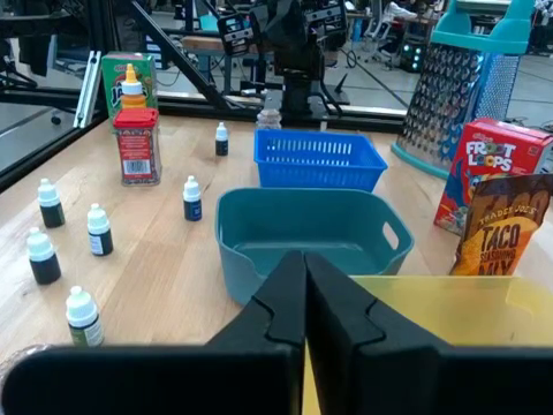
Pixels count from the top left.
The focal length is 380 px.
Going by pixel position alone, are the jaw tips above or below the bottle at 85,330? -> Above
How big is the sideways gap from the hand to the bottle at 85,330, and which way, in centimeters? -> 13.0 cm left
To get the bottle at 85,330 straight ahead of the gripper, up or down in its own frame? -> Down
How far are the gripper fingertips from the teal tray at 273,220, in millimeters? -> Roughly 252 mm
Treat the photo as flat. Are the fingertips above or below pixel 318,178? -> Below
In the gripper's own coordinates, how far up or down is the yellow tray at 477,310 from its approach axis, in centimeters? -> 10.0 cm down
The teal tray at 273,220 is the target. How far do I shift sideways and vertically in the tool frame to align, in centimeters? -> 0.7 cm left and 8.5 cm down
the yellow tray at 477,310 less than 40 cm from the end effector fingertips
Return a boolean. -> True
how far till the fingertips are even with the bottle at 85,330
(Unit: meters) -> Roughly 0.102 m
